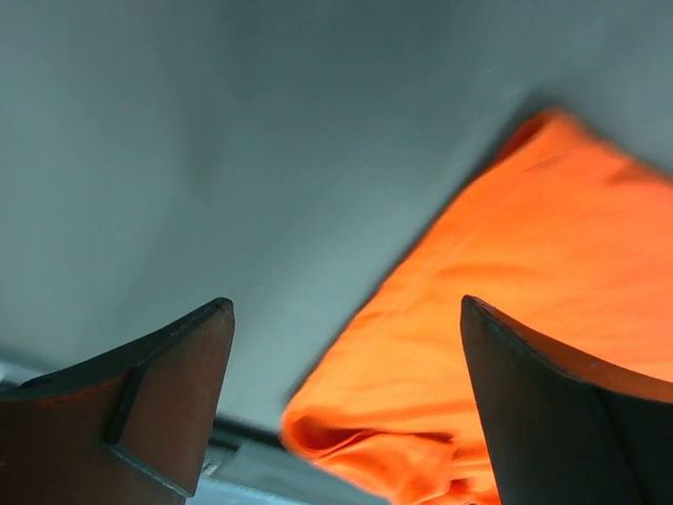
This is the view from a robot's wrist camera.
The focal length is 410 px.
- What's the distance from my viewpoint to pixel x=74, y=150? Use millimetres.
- about 164 millimetres
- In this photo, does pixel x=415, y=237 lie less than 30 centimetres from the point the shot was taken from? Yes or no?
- yes
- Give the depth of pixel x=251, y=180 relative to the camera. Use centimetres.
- about 16.9 centimetres
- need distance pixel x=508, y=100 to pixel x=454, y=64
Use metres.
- about 0.023 metres
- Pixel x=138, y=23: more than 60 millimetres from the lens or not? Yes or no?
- yes
